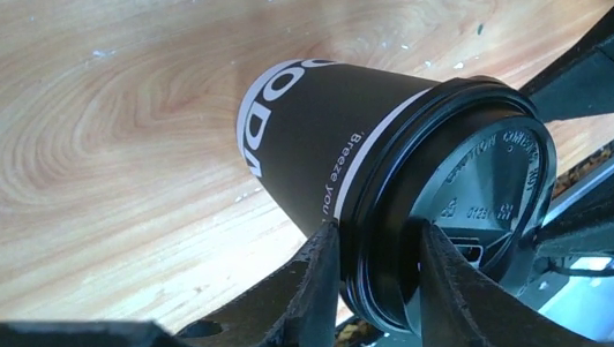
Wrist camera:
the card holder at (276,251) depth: not in frame
